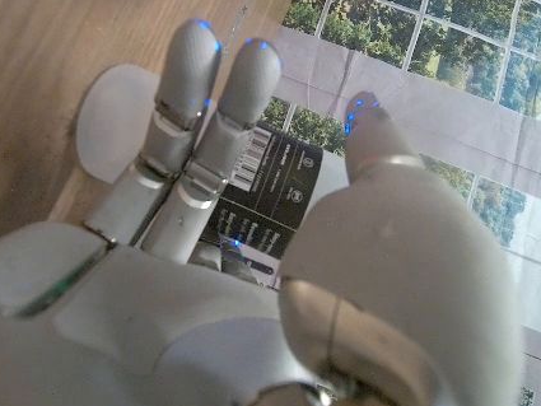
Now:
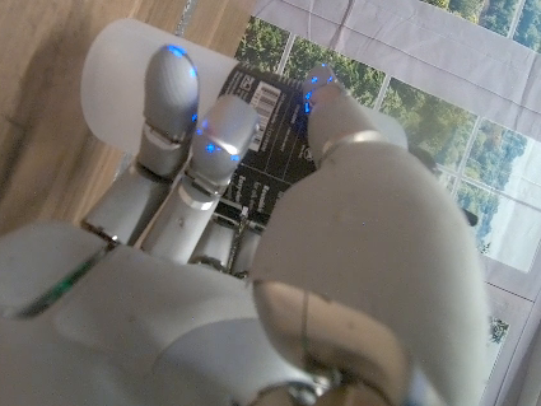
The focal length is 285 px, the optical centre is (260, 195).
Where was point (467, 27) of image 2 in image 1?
[455, 94]
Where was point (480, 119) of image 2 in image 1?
[477, 177]
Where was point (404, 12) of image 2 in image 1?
[395, 82]
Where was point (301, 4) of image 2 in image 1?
[299, 78]
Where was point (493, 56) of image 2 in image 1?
[482, 119]
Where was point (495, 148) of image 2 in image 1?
[496, 205]
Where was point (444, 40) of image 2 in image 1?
[435, 106]
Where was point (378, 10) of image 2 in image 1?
[372, 81]
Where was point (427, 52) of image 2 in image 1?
[419, 117]
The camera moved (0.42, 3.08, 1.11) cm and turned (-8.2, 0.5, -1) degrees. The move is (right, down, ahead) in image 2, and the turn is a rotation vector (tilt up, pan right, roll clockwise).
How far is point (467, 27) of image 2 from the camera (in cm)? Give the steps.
In image 1: (455, 94)
Lens distortion: small, but non-square pixels can throw off triangulation
Depth by eye ≈ 55.0 cm
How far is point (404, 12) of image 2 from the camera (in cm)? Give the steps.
In image 1: (395, 82)
Lens distortion: small, but non-square pixels can throw off triangulation
Depth by eye ≈ 54.5 cm
